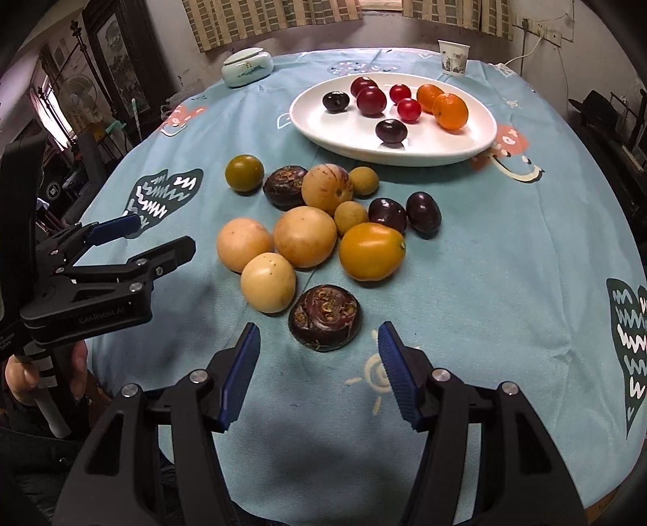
When the light-blue patterned cloth at pixel 526,227 and the dark brown wrinkled fruit at pixel 324,322 are compared by camera distance, the farther is the light-blue patterned cloth.
Seen from the camera, of the white oval plate at pixel 465,150 and the spot at 148,176 the further one is the spot at 148,176.
The spot at 280,128 is at a depth of 30 cm.
Depth-wise, the spot at 379,79 exceeds the spot at 187,218 by 7 cm.
In camera coordinates, the spot at 450,206 has a depth of 19 cm.
Seen from the camera, of the spot at 463,245 and the spot at 256,392 the further one is the spot at 463,245.
